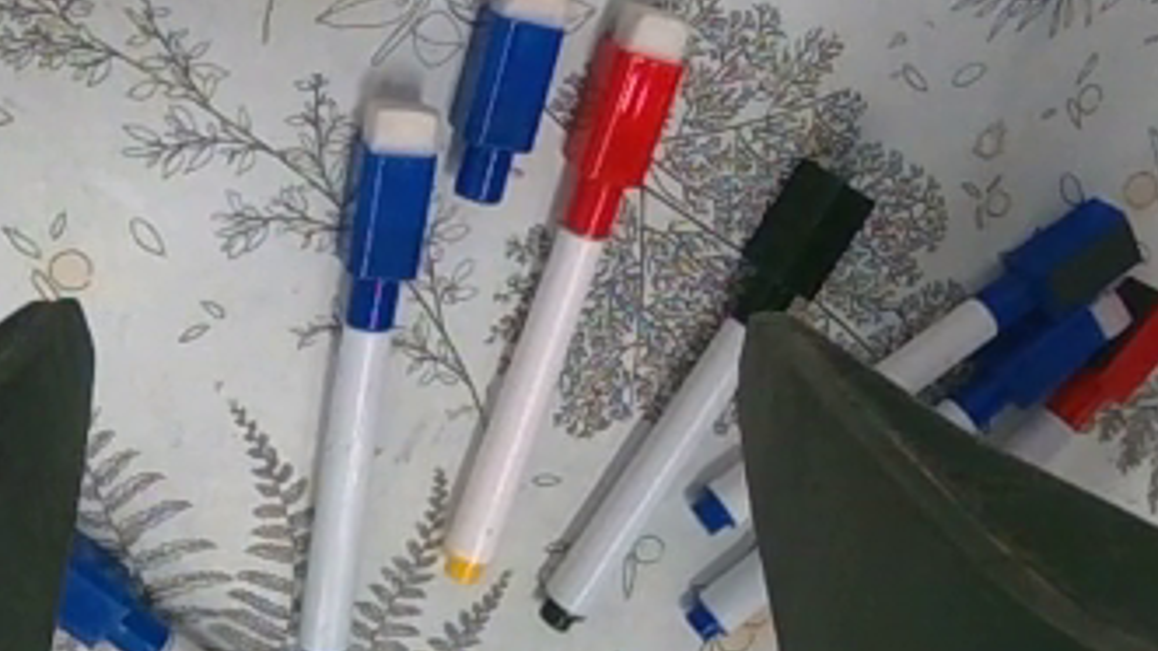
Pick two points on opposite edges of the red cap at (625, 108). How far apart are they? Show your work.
Real size ~ 4.2 cm
Edge pixels: (583, 236), (658, 10)
Size in the image = sqrt((658 - 583)**2 + (236 - 10)**2) = 238 px
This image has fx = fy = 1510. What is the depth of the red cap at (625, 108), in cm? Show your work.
Distance = focal length * real size / size in the image = 1510 * 4.2 / 238 = 26.6 cm
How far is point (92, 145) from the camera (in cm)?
25.2
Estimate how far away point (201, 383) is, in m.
0.27
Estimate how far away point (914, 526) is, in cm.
9.6
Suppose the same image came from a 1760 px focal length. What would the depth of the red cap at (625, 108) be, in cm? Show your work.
Distance = focal length * real size / size in the image = 1760 * 4.2 / 238 = 31.1 cm
